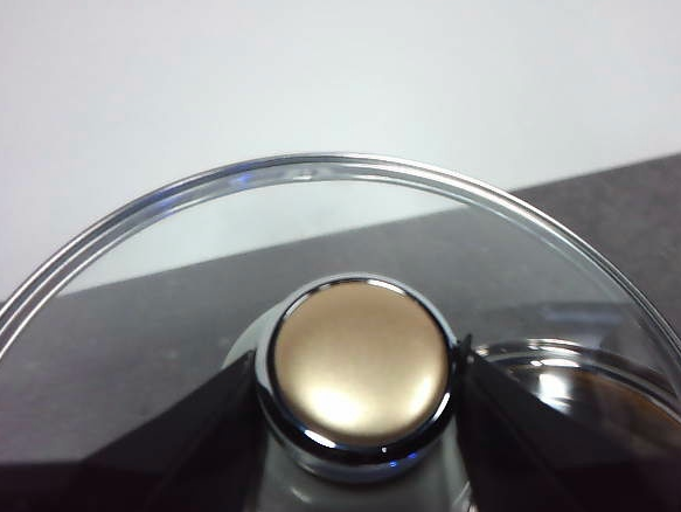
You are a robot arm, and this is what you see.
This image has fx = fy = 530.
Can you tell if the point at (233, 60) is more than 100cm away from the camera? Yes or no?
no
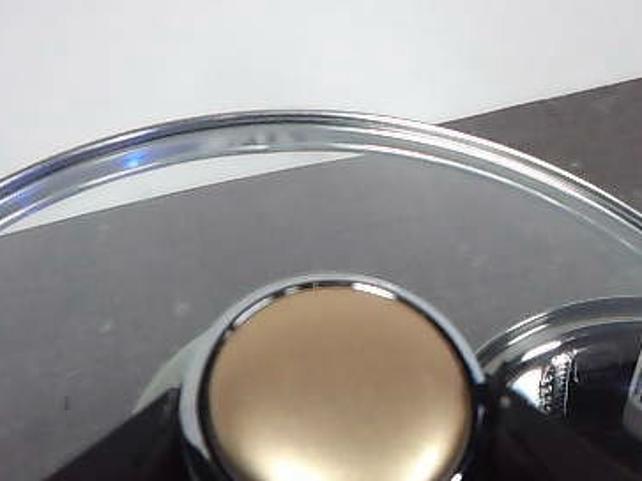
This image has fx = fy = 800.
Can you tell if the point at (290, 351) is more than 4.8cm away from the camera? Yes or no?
yes
